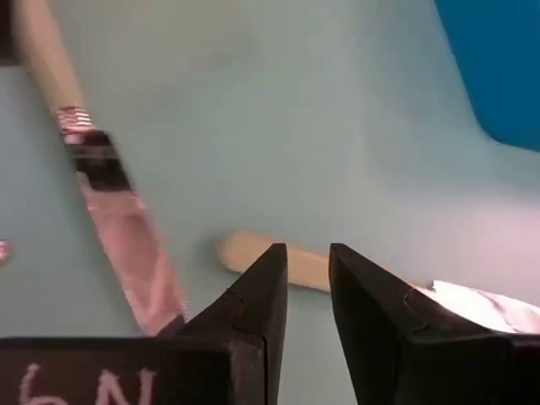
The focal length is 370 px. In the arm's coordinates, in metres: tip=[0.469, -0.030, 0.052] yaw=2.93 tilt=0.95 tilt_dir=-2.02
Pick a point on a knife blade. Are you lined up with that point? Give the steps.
Knife blade: at (150, 280)
Going straight down, the gripper lands at: (269, 305)
Error right in the image ≈ -0.047 m
Error up in the image ≈ 0.004 m
Image right, in the arm's axes = (cos(yaw), sin(yaw)) = (cos(2.93), sin(2.93)) = (-0.978, 0.210)
Image up, in the arm's axes = (-sin(yaw), cos(yaw)) = (-0.210, -0.978)
Move = error right × image right + error up × image up = -0.047 × (-0.978, 0.210) + 0.004 × (-0.210, -0.978) = (0.045, -0.014) m
New position = tip + move = (0.469, -0.030) + (0.045, -0.014) = (0.514, -0.044) m
Length of the move = √(0.045² + (-0.014)²) = 0.047 m
Lined up (within 0.02 m)? 0.047 ≥ 0.02, so no
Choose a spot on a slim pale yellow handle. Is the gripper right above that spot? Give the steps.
Slim pale yellow handle: at (42, 46)
Going straight down, the gripper lands at: (269, 305)
Error right in the image ≈ -0.112 m
Error up in the image ≈ 0.101 m
Image right, in the arm's axes = (cos(yaw), sin(yaw)) = (cos(2.93), sin(2.93)) = (-0.978, 0.210)
Image up, in the arm's axes = (-sin(yaw), cos(yaw)) = (-0.210, -0.978)
Move = error right × image right + error up × image up = -0.112 × (-0.978, 0.210) + 0.101 × (-0.210, -0.978) = (0.088, -0.122) m
New position = tip + move = (0.469, -0.030) + (0.088, -0.122) = (0.557, -0.152) m
Length of the move = √(0.088² + (-0.122)²) = 0.150 m
Lined up (within 0.02 m)? 0.150 ≥ 0.02, so no
